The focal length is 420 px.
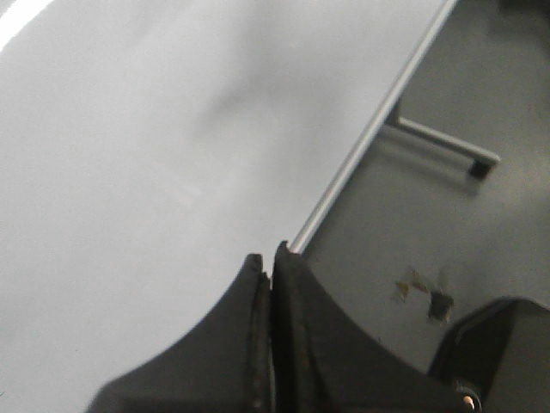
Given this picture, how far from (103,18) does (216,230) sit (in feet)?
0.621

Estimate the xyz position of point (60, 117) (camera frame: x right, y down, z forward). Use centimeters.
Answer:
(-15.0, -4.9, 29.7)

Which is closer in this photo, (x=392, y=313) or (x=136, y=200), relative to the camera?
(x=136, y=200)

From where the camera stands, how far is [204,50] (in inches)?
14.02

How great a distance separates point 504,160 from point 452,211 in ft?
0.795

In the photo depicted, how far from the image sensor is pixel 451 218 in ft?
4.133

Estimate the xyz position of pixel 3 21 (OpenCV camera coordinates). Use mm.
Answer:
(-174, -106, 270)

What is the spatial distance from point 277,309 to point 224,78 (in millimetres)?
291

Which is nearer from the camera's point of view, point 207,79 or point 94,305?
point 94,305

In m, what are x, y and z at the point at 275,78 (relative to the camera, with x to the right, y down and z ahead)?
(0.000, -0.102, 0.398)

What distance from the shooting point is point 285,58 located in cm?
40.2

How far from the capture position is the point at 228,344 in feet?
0.241

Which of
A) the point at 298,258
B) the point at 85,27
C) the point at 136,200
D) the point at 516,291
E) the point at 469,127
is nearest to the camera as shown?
the point at 298,258

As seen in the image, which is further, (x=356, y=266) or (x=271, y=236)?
(x=356, y=266)

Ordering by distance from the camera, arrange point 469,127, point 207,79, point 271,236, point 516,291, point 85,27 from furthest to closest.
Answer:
point 469,127
point 516,291
point 271,236
point 207,79
point 85,27

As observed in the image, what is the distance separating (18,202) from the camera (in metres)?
0.286

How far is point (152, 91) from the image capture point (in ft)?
1.096

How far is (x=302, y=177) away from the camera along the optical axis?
42.9 cm

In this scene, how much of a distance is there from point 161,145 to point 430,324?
3.282 feet

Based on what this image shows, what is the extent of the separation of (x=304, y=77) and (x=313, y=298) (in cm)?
34.9

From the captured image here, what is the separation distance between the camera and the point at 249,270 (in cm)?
11.9

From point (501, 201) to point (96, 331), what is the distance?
1238 mm

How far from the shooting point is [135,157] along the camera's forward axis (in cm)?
33.1
